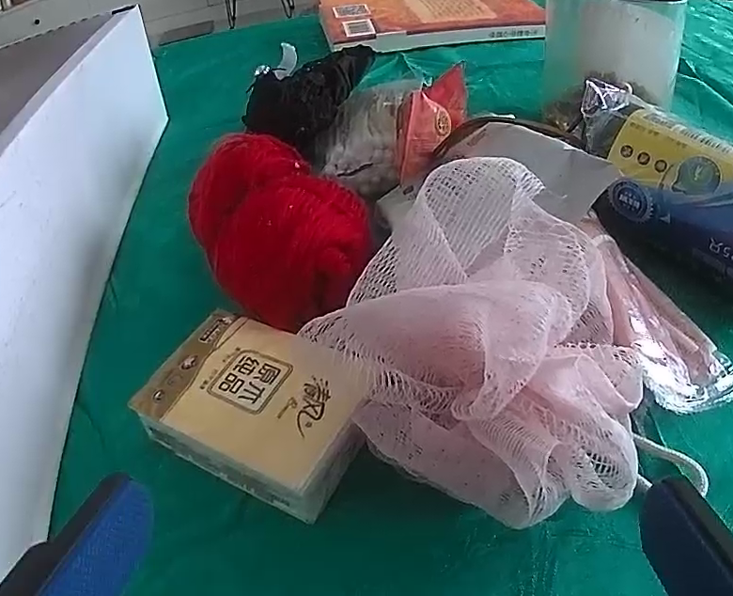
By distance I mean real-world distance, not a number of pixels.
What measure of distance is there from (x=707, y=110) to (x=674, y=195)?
210 mm

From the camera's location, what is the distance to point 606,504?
5.48 inches

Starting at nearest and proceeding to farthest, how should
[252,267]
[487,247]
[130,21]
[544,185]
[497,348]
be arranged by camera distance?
[497,348], [487,247], [544,185], [252,267], [130,21]

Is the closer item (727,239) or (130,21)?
(727,239)

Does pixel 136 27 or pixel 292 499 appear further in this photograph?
pixel 136 27

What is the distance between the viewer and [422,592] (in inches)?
5.94

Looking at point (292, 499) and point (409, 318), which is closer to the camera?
point (409, 318)

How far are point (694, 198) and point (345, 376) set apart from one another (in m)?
0.158

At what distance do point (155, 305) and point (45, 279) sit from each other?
0.058 metres

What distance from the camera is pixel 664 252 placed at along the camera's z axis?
0.235 meters

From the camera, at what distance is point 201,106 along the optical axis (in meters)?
0.427

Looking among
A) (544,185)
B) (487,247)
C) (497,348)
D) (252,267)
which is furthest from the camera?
(252,267)

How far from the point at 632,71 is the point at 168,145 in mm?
304

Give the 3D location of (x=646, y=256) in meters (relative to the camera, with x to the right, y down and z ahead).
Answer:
(0.130, -0.020, 0.246)

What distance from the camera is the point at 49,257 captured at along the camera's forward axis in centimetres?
21.4

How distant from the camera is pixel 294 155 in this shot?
24.7cm

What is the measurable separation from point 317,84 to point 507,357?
23.3cm

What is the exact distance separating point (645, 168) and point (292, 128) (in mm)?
183

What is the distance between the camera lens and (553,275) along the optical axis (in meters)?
0.147

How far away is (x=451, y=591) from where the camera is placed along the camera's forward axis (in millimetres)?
150

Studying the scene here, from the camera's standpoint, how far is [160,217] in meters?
0.311

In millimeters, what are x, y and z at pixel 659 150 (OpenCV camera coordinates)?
(124, -64, 219)

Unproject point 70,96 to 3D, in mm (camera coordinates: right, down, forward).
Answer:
(-144, -98, 242)
